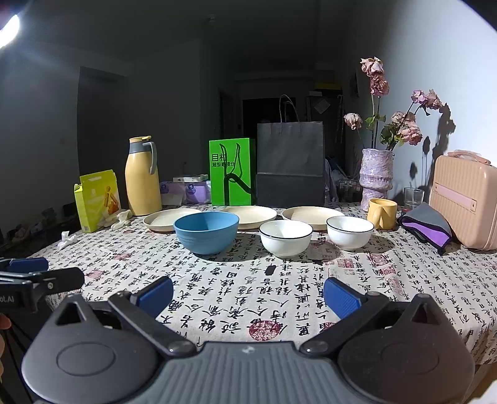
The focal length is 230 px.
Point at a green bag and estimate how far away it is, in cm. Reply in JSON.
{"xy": [232, 159], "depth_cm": 90.2}
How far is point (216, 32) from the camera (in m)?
2.578
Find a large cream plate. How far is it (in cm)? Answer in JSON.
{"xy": [316, 216], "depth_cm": 75.4}
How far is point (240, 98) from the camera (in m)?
4.659
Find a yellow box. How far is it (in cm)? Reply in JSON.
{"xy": [97, 195], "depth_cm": 71.1}
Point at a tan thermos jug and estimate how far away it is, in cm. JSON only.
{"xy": [142, 176], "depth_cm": 81.7}
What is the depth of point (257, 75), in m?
4.212
